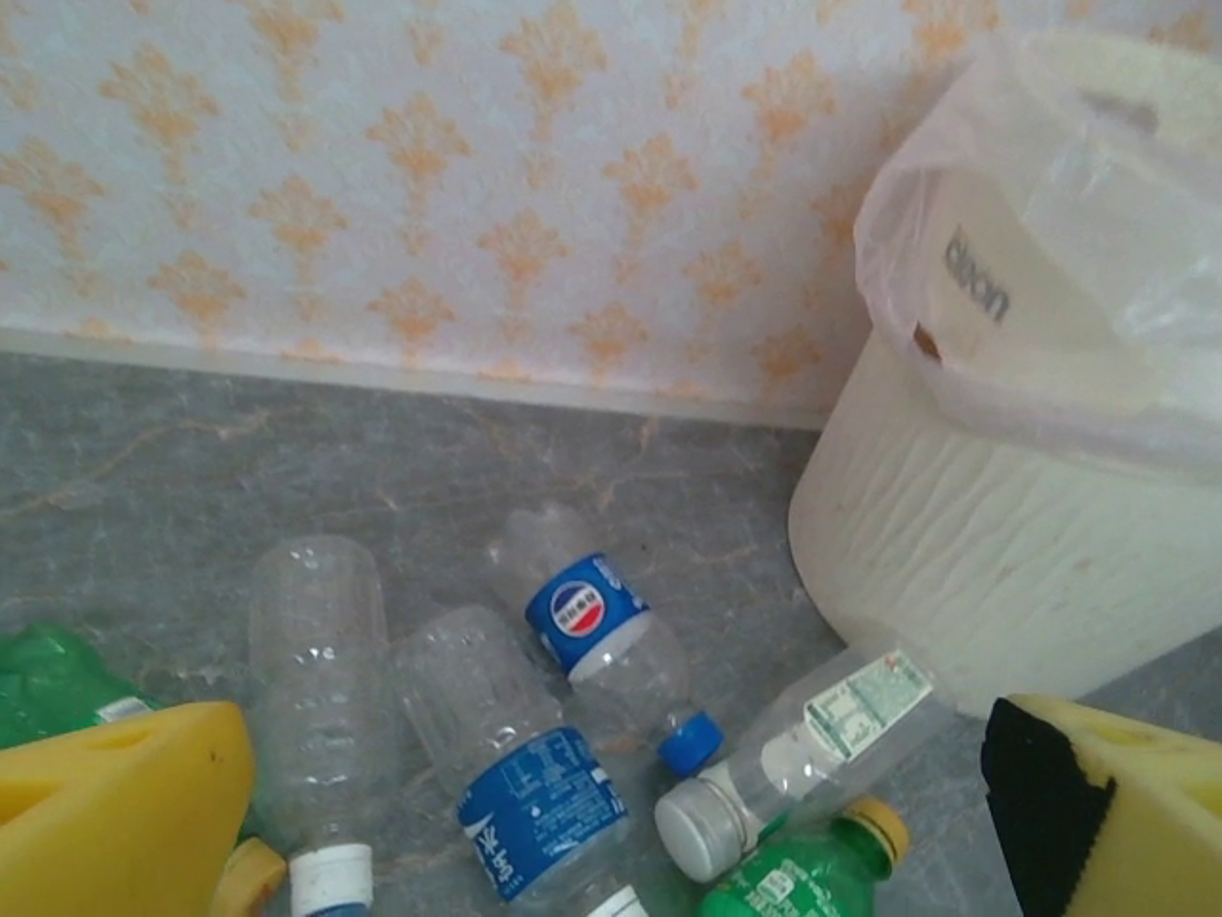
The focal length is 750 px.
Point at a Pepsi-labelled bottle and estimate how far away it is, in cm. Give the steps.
Pixel: (617, 650)
Edges: (508, 518), (705, 761)
Span in the image = √((705 - 508)² + (761 - 518)²) = 313 px
Real span ≈ 15.7 cm
Distance = focal length × real span / span in the image = 750 × 15.7 / 313 = 37.6 cm
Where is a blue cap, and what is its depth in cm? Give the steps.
Pixel: (694, 744)
Edges: (669, 767), (714, 722)
Span in the image = √((714 - 669)² + (767 - 722)²) = 64 px
Real span ≈ 3.0 cm
Distance = focal length × real span / span in the image = 750 × 3.0 / 64 = 35.2 cm
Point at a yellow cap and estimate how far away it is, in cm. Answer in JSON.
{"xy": [871, 812], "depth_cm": 35.2}
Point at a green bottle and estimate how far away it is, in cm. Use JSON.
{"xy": [812, 874], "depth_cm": 31.0}
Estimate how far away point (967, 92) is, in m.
0.307
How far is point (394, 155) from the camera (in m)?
0.451
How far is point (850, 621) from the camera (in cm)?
45.0
